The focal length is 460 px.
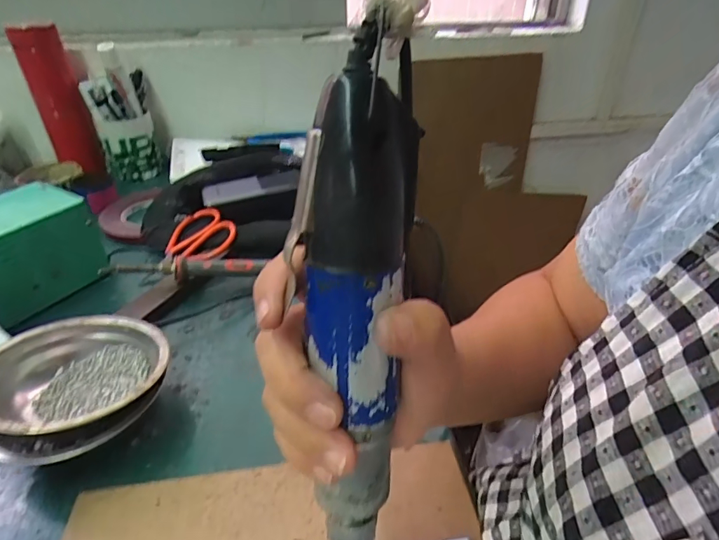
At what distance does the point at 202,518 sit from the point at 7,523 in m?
0.13

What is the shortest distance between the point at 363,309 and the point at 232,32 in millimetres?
615

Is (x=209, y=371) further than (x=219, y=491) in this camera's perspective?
Yes

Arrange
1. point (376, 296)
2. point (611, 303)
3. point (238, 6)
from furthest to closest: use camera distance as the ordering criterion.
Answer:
point (238, 6) > point (611, 303) > point (376, 296)

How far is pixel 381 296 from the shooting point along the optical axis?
0.565 feet

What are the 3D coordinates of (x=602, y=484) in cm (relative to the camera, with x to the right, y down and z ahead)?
(9.4, 8.3, 17.8)

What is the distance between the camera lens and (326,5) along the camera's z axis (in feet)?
1.89

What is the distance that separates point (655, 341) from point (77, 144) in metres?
0.78

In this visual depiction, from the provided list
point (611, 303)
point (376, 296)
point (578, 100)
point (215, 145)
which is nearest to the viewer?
point (376, 296)

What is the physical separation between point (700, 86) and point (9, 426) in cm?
44.0

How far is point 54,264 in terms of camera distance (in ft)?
1.53

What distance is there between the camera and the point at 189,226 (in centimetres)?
56.5

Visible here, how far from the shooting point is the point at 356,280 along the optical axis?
167 mm

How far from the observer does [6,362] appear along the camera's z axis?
1.132 feet

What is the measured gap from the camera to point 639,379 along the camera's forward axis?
190 mm

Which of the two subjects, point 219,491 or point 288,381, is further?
point 219,491

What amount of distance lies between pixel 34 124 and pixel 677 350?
2.895 ft

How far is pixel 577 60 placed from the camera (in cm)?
73.9

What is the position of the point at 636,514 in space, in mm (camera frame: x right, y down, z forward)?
(102, 90, 168)

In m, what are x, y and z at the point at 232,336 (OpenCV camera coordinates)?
(-0.124, 0.065, 0.447)

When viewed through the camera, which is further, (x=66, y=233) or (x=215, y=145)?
(x=215, y=145)

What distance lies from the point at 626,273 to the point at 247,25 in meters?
0.60

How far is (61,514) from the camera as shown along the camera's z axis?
0.31 meters
